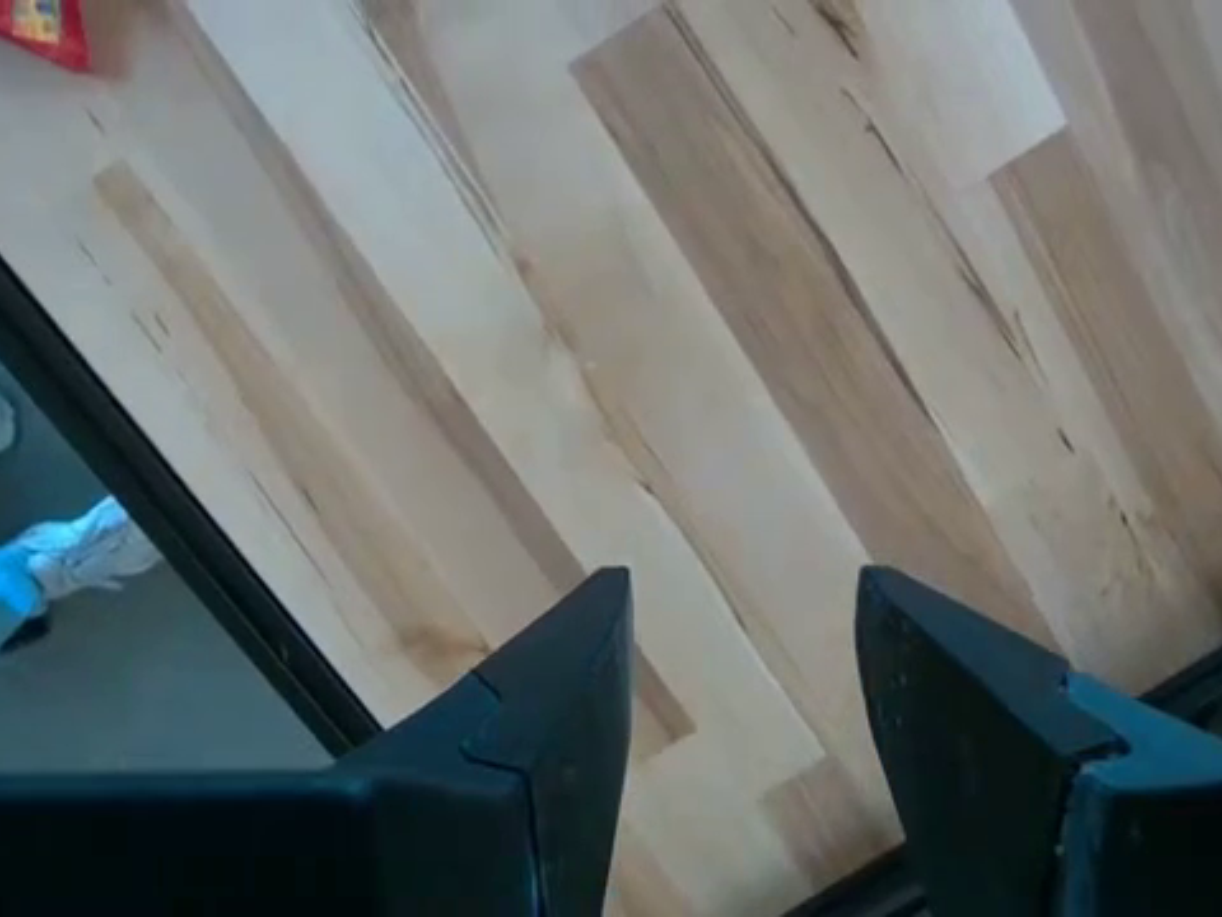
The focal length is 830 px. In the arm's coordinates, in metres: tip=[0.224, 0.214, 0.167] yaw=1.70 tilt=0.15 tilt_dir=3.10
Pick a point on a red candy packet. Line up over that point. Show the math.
Red candy packet: pixel (54, 42)
Spot straight below the gripper: (698, 403)
Error right in the picture ≈ -0.188 m
Error up in the picture ≈ 0.109 m
Picture right, in the arm's axes = (cos(yaw), sin(yaw)) = (cos(1.70), sin(1.70)) = (-0.129, 0.992)
Picture up, in the arm's axes = (-sin(yaw), cos(yaw)) = (-0.992, -0.129)
Move = error right × picture right + error up × picture up = -0.188 × (-0.129, 0.992) + 0.109 × (-0.992, -0.129) = (-0.084, -0.201) m
Goal = tip + move = (0.224, 0.214) + (-0.084, -0.201) = (0.140, 0.013) m
Distance to move = √((-0.084)² + (-0.201)²) = 0.218 m
Lined up before moving (within 0.02 m)? 0.218 ≥ 0.02, so no
